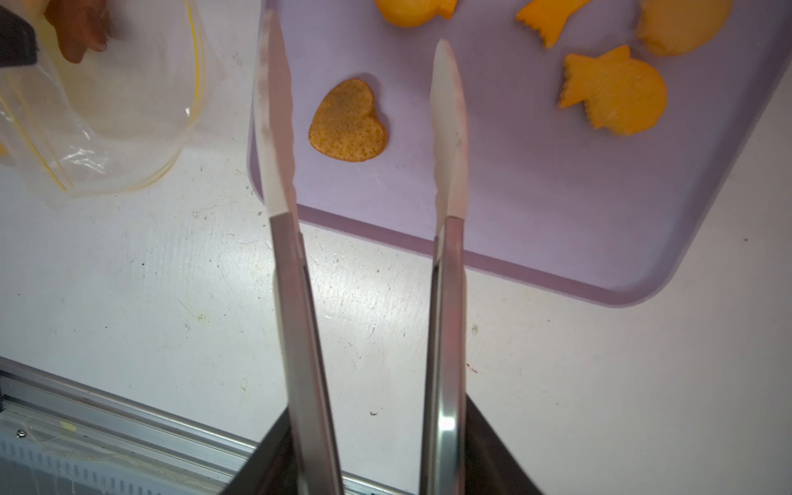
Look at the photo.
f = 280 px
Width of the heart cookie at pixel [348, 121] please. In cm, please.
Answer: Best guess: 5.1 cm.
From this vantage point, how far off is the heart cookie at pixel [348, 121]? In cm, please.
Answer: 19.3 cm or so.
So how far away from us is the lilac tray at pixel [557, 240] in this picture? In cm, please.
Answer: Close to 20.9 cm.
